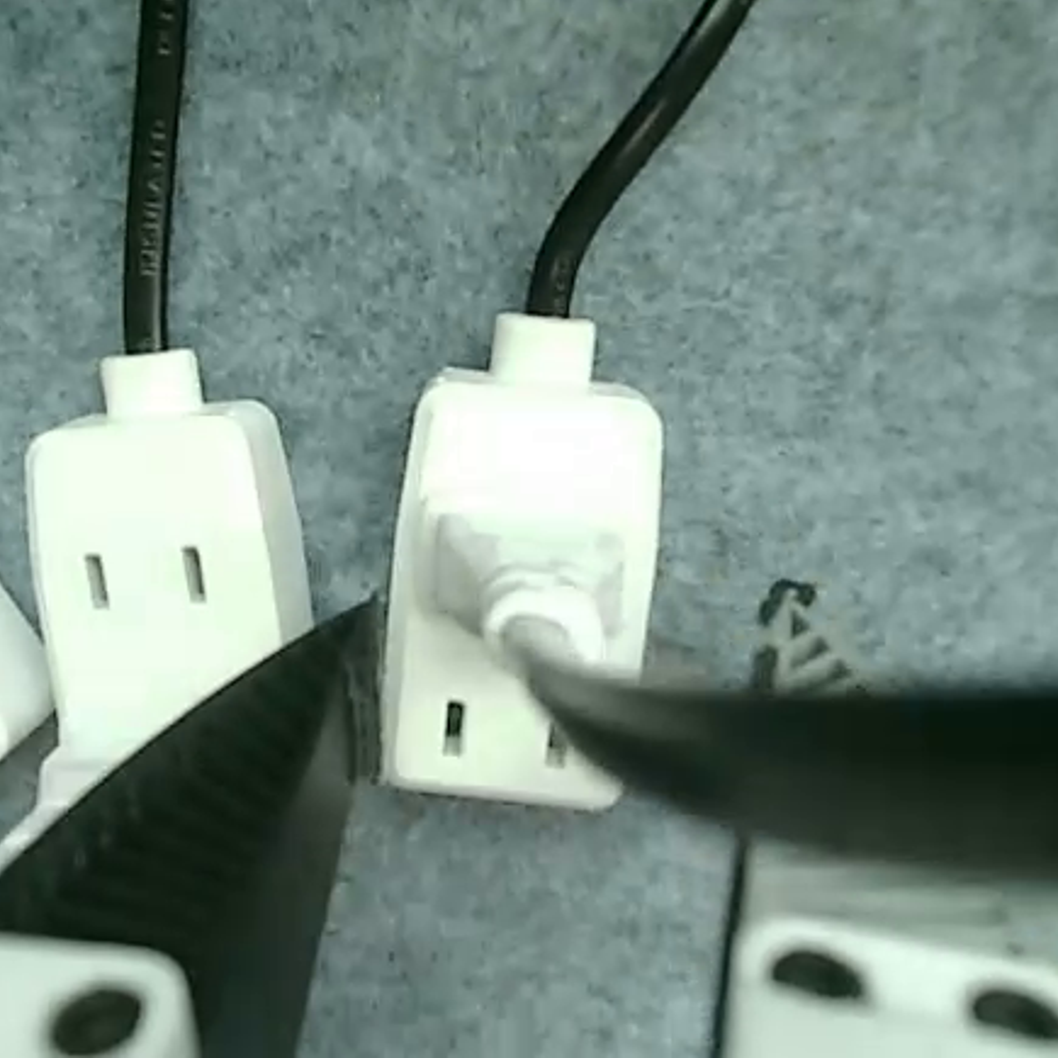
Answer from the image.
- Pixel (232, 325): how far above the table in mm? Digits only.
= 0
